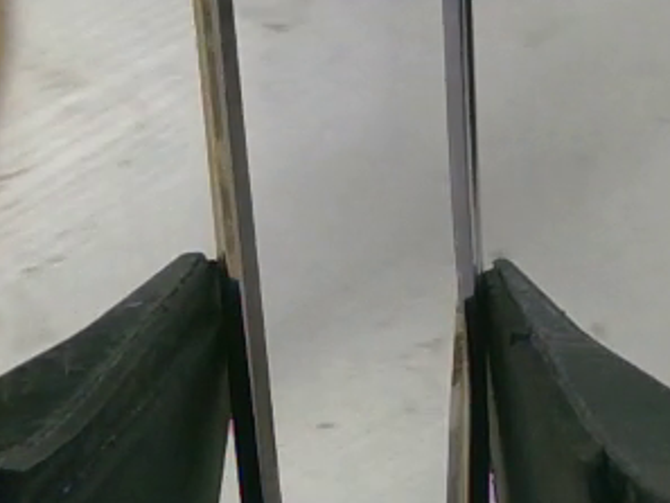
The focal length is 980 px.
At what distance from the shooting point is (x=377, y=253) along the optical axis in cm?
32.7

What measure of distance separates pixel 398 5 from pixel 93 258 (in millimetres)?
130

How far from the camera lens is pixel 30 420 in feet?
0.28

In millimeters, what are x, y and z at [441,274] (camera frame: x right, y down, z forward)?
(36, 7, 329)

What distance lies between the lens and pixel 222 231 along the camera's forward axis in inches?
12.19

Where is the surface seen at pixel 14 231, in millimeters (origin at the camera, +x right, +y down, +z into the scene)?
(-103, -7, 322)

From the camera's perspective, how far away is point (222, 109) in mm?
319

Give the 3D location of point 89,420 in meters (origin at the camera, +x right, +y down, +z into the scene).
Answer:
(-0.021, 0.014, 0.086)

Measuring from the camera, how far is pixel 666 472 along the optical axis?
0.223 ft

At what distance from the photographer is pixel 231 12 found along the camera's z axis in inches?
12.36

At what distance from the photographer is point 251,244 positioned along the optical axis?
0.33m

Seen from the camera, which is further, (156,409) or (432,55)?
(432,55)

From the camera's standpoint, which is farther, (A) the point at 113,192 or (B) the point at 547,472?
(A) the point at 113,192

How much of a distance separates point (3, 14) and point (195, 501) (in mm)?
236

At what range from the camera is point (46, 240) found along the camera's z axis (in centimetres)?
32.3

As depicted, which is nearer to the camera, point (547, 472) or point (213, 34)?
point (547, 472)

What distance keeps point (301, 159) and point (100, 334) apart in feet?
0.71

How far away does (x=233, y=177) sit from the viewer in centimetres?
32.2

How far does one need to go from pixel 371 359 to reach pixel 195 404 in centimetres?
21.2

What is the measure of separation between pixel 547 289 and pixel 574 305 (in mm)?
11

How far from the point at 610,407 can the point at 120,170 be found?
0.838ft
